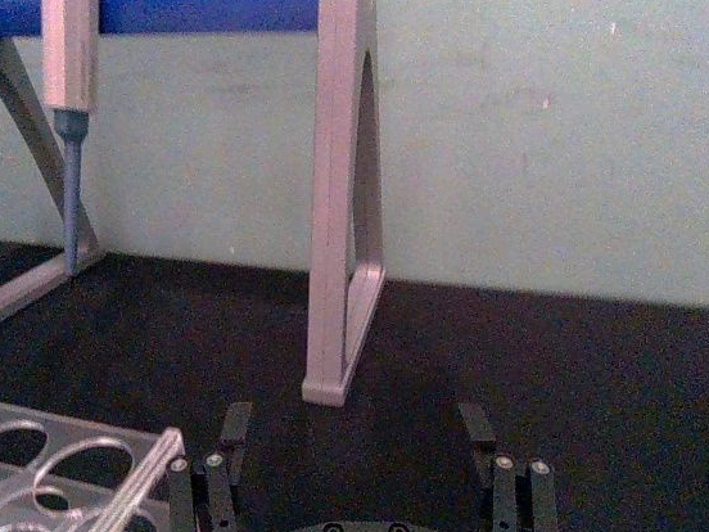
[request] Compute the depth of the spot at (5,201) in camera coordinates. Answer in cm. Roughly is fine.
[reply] about 51cm
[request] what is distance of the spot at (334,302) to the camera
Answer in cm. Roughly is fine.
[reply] about 29cm
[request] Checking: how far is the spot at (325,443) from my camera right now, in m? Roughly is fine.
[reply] about 0.27m
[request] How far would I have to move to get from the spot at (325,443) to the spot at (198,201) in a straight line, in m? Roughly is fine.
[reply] about 0.28m
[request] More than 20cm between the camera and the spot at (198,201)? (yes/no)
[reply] yes
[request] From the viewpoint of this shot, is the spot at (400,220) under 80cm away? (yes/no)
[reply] yes
